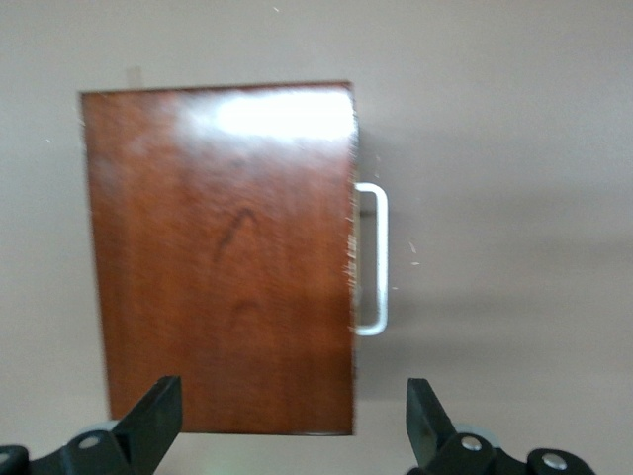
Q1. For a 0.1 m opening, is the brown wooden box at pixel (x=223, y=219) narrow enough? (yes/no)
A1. No

